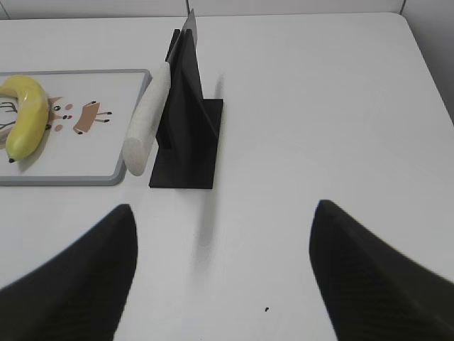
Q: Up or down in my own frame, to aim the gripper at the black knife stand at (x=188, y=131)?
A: It's down in the gripper's frame.
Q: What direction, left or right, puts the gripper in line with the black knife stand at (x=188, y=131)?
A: The answer is left.
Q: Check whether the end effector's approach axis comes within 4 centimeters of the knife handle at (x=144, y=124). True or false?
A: False.
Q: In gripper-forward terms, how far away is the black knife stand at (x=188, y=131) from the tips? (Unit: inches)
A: About 11.6 inches, forward only.
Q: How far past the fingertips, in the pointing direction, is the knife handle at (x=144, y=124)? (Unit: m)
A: 0.174 meters more.
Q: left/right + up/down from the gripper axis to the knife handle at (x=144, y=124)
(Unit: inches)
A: Move the gripper 2.5 inches left and 0.8 inches down.
